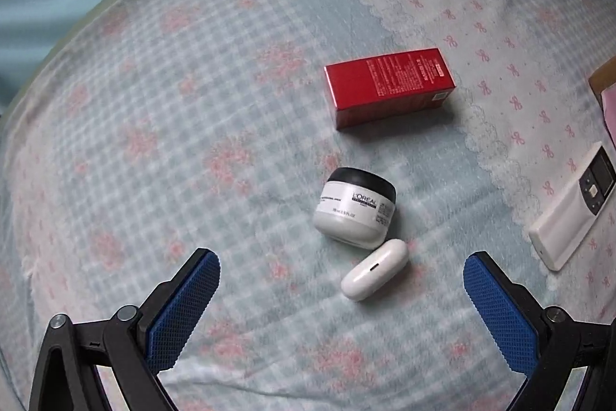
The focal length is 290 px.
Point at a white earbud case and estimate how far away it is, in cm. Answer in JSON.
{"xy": [375, 275], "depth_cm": 19.1}
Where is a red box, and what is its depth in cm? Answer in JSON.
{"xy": [389, 86], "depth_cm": 22.1}
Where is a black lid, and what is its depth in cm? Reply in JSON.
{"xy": [364, 178], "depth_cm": 20.0}
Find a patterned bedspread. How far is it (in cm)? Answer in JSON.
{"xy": [201, 145], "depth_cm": 24.5}
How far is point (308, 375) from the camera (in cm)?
20.4
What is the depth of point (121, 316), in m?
0.060
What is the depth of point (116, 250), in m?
0.220
